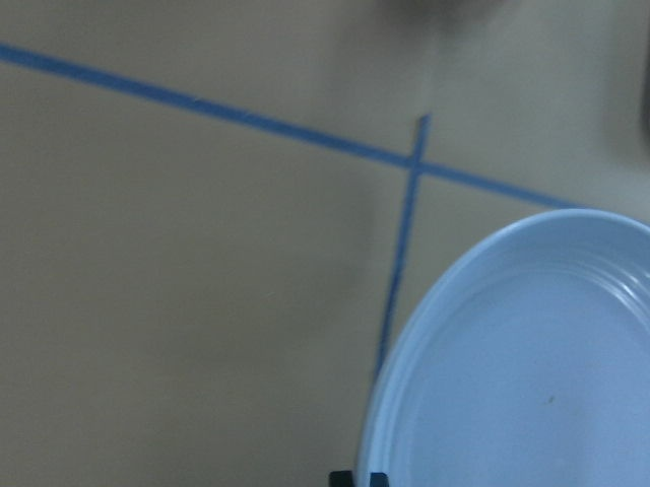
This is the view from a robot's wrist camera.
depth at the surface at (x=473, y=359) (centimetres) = 20
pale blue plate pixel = (x=528, y=365)
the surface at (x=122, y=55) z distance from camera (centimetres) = 29
